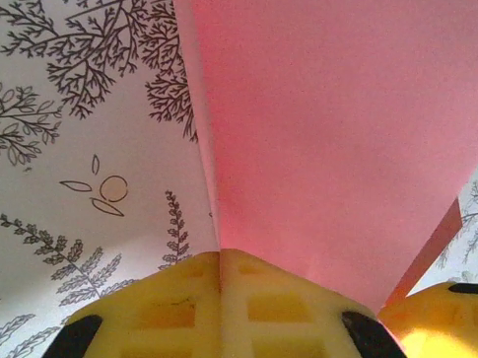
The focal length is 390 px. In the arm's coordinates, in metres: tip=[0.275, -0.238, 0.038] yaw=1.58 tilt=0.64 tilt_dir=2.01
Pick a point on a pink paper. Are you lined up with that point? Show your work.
Pink paper: pixel (354, 114)
Spot straight below the gripper: (176, 234)
Offset right in the picture ≈ 0.051 m
Offset up in the picture ≈ 0.033 m
Picture right, in the arm's axes = (cos(yaw), sin(yaw)) = (cos(1.58), sin(1.58)) = (-0.009, 1.000)
Picture up, in the arm's axes = (-sin(yaw), cos(yaw)) = (-1.000, -0.009)
Move = offset right × picture right + offset up × picture up = 0.051 × (-0.009, 1.000) + 0.033 × (-1.000, -0.009) = (-0.033, 0.051) m
Target = tip + move = (0.275, -0.238) + (-0.033, 0.051) = (0.242, -0.187) m
Distance to move = √((-0.033)² + 0.051²) = 0.061 m
Lined up (within 0.02 m)? 0.061 ≥ 0.02, so no
